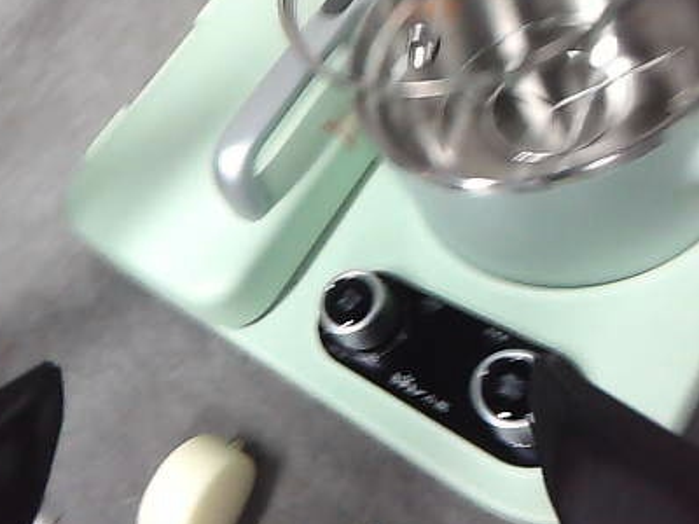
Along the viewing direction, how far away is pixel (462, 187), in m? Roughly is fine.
0.30 m
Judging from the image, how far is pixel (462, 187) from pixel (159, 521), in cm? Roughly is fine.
23 cm
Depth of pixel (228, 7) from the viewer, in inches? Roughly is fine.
20 in
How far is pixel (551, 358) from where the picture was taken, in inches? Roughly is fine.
13 in
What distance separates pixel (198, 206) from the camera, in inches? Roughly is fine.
16 in
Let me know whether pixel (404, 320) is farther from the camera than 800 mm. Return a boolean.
False
